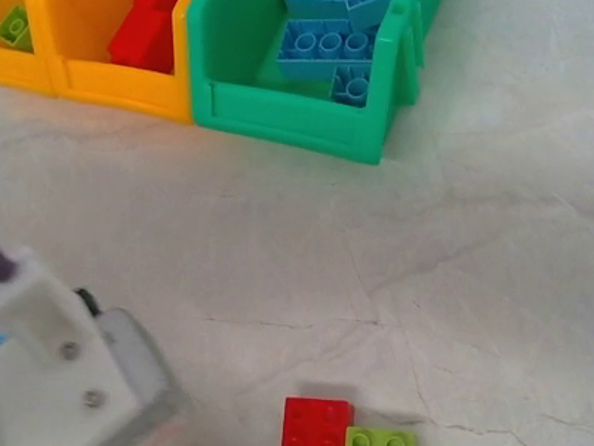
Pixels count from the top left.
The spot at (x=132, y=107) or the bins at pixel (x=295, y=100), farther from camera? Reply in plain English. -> Of the spot at (x=132, y=107) and the bins at pixel (x=295, y=100), the one with the larger depth is the spot at (x=132, y=107).
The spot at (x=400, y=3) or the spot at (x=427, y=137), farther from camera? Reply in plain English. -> Of the spot at (x=400, y=3) and the spot at (x=427, y=137), the one with the larger depth is the spot at (x=427, y=137).
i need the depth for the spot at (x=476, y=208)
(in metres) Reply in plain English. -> The z-distance from the camera to the spot at (x=476, y=208) is 0.321 m.
